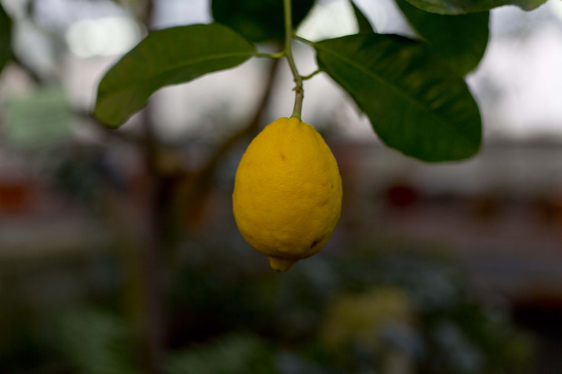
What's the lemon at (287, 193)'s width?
2.3 inches.
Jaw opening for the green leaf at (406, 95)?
2.2 inches.
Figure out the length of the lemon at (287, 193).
3.3 inches.
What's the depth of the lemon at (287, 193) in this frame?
13.5 inches.
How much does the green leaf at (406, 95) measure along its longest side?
4.1 inches.
